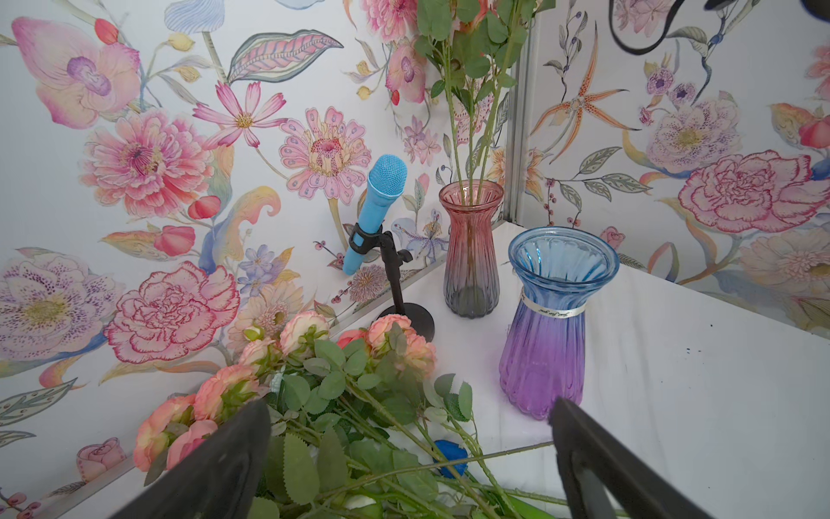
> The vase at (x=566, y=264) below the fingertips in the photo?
No.
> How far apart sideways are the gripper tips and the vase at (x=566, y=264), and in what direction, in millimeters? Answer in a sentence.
The arm's lateral step to align the jaws with the vase at (x=566, y=264) is 173 millimetres right.
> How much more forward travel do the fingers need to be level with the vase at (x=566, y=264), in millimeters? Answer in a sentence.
Projected onto the approach axis, the distance from the fingertips to the vase at (x=566, y=264) comes to 221 millimetres.
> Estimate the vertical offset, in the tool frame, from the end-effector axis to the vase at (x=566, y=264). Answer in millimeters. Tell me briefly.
It's 68 millimetres down in the gripper's frame.
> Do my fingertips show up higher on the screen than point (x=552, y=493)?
Yes.
